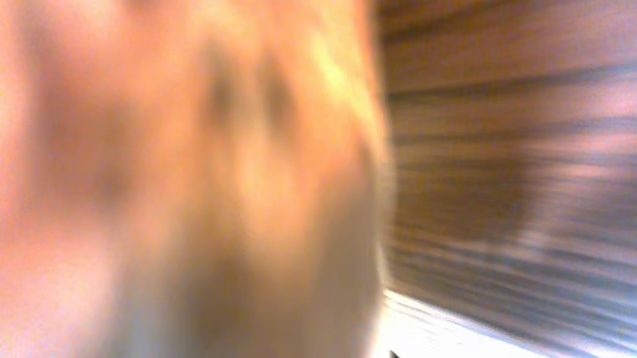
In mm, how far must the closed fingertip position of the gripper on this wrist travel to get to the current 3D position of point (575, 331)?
60

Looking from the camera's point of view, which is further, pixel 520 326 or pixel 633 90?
pixel 520 326

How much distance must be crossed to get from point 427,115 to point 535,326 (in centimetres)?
4.7

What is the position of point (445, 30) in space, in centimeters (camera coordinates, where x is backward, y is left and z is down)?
(-4.6, -1.9, -2.1)

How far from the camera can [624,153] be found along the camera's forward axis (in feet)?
0.13

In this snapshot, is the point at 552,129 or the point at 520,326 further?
the point at 520,326

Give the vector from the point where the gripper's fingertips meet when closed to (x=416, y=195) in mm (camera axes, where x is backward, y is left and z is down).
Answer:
(30, -20, -31)

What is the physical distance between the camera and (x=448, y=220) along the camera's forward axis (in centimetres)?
6.3

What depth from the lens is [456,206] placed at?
0.197 ft

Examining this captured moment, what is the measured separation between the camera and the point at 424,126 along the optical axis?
0.183 feet

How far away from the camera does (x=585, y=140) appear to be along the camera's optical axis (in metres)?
0.04

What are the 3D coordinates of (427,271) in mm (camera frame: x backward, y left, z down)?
(-75, -26, 22)

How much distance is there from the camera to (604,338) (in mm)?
54

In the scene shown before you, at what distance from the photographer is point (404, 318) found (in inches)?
3.60

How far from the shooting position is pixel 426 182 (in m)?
0.06

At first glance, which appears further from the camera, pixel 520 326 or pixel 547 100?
pixel 520 326

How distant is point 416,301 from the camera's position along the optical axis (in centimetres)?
8.4

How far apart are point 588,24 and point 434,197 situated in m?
0.04

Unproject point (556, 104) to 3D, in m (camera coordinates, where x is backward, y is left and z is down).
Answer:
(-0.041, -0.031, -0.009)

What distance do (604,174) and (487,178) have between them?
1.5 centimetres
